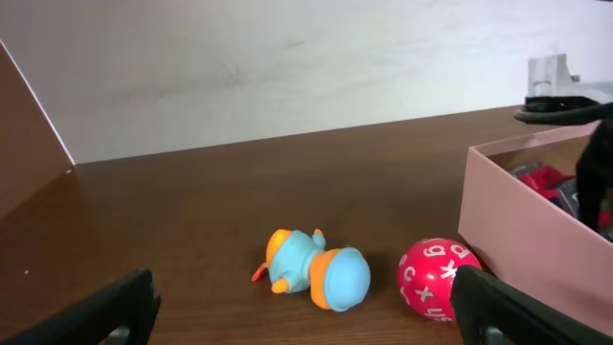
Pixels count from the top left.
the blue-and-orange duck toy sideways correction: 20 millimetres right
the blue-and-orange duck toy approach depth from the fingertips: 121 millimetres
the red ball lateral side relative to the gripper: right
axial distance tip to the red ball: 113 millimetres
